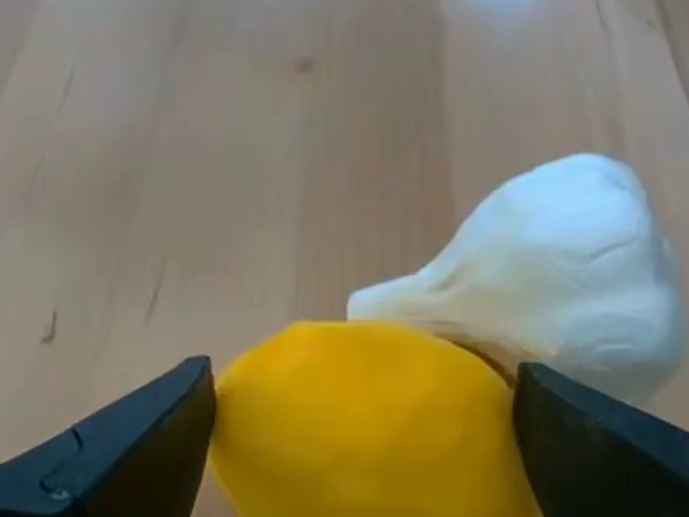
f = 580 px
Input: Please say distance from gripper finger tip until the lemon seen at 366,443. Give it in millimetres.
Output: 13 millimeters.
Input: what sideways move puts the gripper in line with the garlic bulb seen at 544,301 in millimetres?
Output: Right 38 millimeters.
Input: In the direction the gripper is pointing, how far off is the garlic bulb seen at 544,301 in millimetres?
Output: 8 millimeters.
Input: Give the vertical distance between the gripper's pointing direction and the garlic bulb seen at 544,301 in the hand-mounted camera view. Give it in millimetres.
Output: Up 15 millimeters.
